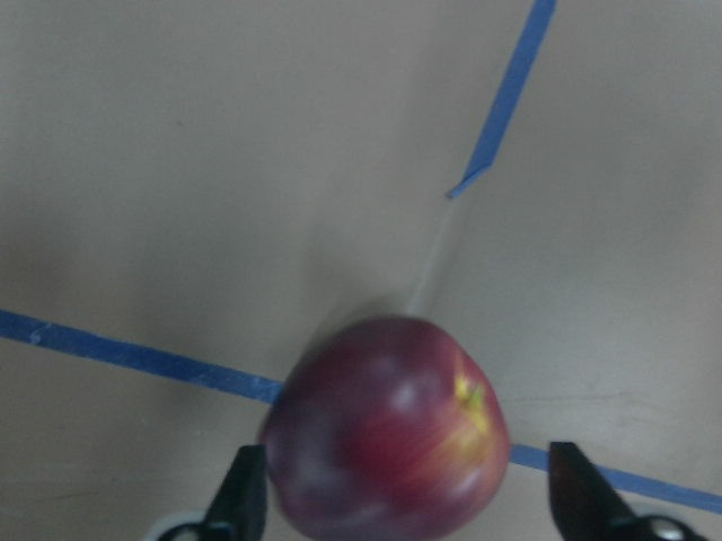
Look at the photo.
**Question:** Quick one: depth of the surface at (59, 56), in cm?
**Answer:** It's roughly 17.6 cm from the lens.

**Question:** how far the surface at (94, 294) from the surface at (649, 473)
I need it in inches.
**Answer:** My estimate is 10.7 in.

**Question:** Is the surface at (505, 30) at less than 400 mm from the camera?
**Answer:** yes

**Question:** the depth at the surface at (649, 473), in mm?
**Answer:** 266 mm or so.

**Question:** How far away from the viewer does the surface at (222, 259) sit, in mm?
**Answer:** Approximately 200 mm.

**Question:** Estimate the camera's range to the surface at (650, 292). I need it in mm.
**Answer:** Somewhere near 245 mm.

